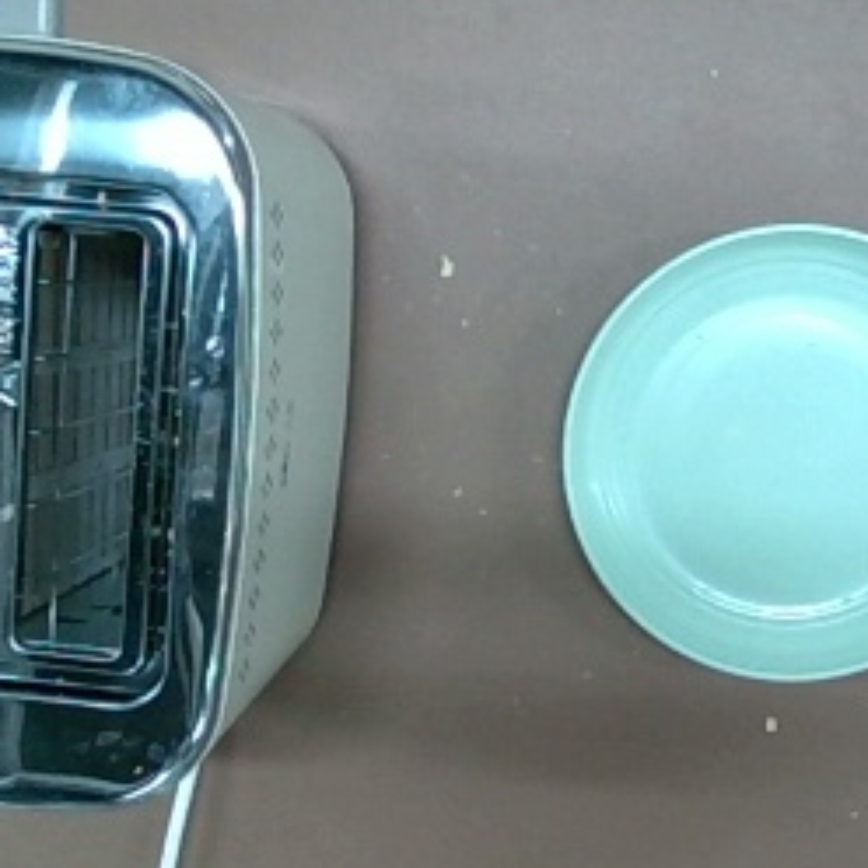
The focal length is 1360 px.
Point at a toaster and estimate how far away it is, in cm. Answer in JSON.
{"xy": [162, 225], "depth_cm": 41.7}
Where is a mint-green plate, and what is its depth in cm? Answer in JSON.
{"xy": [792, 435], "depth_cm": 59.9}
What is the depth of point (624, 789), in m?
0.63
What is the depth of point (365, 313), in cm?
60.4
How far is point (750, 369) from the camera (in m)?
0.59
